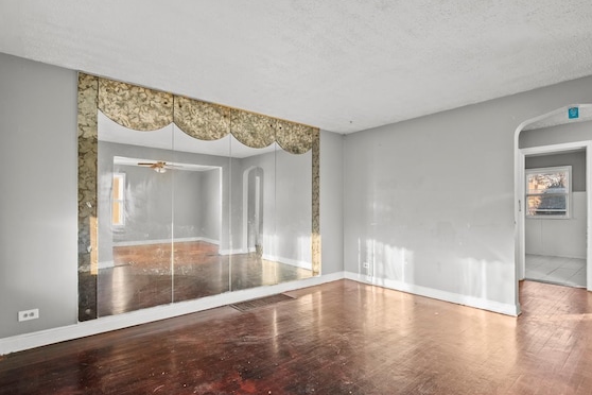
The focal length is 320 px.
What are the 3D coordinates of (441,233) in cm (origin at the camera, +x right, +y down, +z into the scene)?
(207, 51, 450)

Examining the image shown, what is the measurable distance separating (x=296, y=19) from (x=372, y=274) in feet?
13.6

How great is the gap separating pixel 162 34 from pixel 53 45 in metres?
1.01

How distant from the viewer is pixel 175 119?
3.94 m

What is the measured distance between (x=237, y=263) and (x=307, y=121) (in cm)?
243

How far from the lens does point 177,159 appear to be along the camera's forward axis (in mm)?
3988

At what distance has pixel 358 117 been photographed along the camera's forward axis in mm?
4818

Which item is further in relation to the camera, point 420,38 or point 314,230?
point 314,230

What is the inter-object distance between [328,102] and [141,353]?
3422 mm

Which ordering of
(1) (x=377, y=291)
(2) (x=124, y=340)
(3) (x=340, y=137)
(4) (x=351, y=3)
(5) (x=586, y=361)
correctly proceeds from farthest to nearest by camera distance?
(3) (x=340, y=137) > (1) (x=377, y=291) > (2) (x=124, y=340) > (5) (x=586, y=361) > (4) (x=351, y=3)

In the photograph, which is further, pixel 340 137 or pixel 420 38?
pixel 340 137

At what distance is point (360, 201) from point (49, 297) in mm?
4368

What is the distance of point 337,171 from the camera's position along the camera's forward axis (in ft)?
19.3

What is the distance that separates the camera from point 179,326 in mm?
3531

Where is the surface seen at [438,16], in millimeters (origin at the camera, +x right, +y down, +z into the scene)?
(1021, -1289, 2308)

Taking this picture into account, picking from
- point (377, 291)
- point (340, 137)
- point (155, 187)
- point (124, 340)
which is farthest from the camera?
point (340, 137)

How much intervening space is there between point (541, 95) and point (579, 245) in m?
5.61

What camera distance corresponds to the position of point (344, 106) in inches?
171

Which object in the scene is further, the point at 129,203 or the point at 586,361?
the point at 129,203

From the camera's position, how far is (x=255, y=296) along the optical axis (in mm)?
4630

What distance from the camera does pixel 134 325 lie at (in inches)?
140

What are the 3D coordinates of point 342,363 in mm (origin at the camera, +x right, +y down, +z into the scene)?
(387, 1384, 2645)

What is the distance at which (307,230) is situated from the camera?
5.41 m
